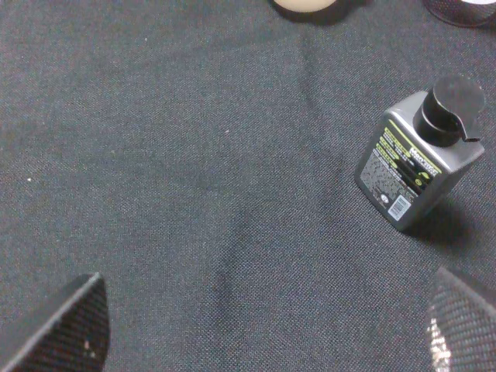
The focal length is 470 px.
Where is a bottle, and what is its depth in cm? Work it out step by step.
Position in the image: (424, 145)
Edge pixels: (389, 108), (459, 178)
Size in the image = sqrt((459 - 389)^2 + (178 - 108)^2) = 99 px
Physical size: about 6.5 cm
Distance from the camera = focal length * physical size / size in the image = 470 * 6.5 / 99 = 30.9 cm
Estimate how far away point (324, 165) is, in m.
0.41
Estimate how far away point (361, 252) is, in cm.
37.5
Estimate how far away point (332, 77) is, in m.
0.45
